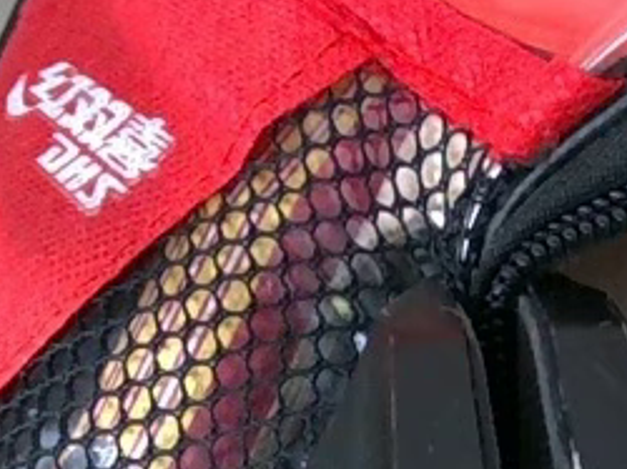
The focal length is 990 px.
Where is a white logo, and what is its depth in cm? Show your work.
Position in the image: (106, 144)
Edge pixels: (44, 169), (112, 95)
Size in pixels = sqrt((112 - 44)^2 + (169 - 95)^2) = 100 px
True size: about 1.4 cm
Depth = focal length * true size / size in pixels = 990 * 1.4 / 100 = 13.9 cm
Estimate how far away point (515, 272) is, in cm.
8.5
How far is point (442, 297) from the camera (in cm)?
8.6
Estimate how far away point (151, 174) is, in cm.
12.4
